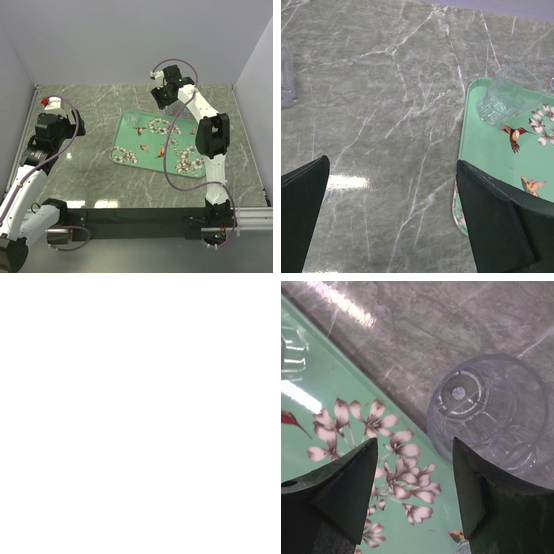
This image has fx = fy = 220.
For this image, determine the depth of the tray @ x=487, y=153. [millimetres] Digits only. 426
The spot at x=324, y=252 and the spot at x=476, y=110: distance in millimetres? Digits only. 366
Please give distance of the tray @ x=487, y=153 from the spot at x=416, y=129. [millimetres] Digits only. 142
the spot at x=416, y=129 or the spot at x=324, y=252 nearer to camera spot at x=324, y=252
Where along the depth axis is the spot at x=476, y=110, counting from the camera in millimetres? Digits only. 453
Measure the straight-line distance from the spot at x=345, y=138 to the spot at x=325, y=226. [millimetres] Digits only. 142
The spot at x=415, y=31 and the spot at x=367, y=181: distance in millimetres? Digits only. 335
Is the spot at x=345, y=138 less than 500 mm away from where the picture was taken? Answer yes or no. yes
